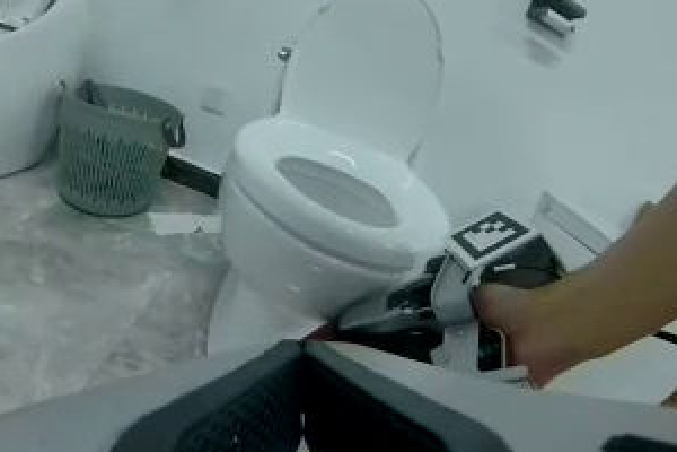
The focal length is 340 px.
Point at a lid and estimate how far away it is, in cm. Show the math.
Location: (362, 75)
Edges: (300, 34), (438, 85)
Size in pixels = sqrt((438 - 300)^2 + (85 - 34)^2) = 147 px
True size ≈ 34.7 cm
Distance from the camera = focal length * true size / size in pixels = 340 * 34.7 / 147 = 80.3 cm
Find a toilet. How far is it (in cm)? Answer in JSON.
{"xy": [328, 215], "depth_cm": 32.4}
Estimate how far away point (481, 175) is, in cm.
115.7
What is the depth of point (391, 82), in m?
0.768
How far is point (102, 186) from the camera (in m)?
0.848
